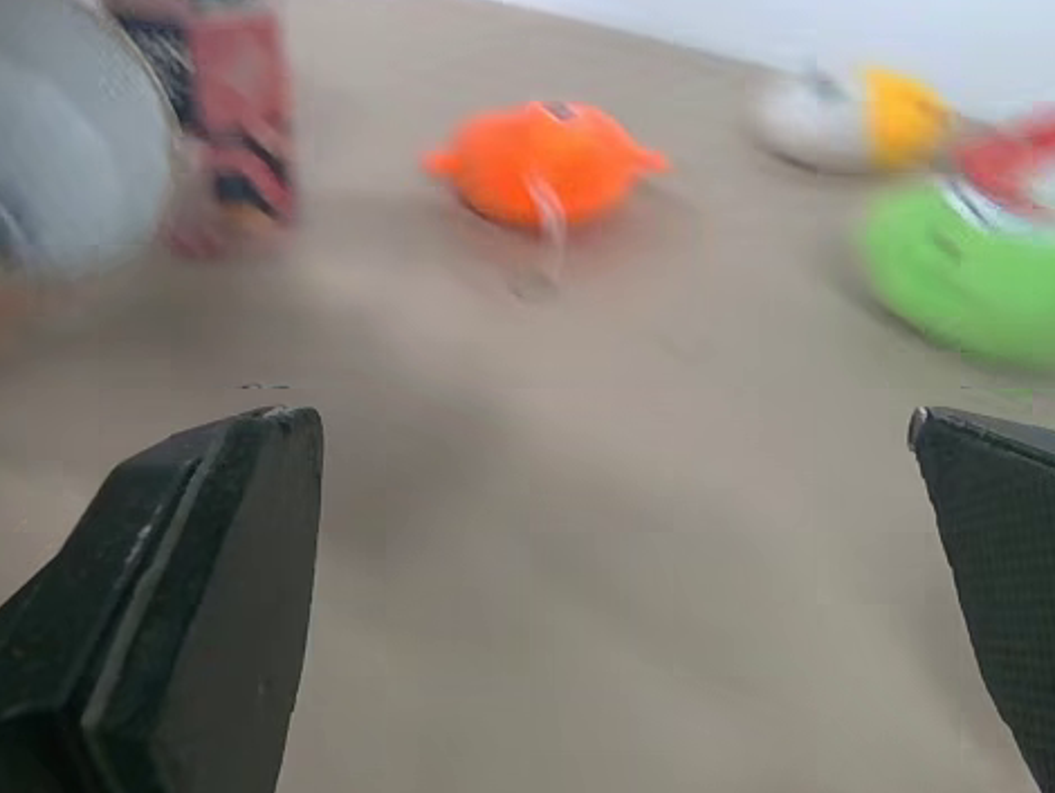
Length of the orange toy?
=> 113 millimeters
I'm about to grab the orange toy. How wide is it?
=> 53 millimeters
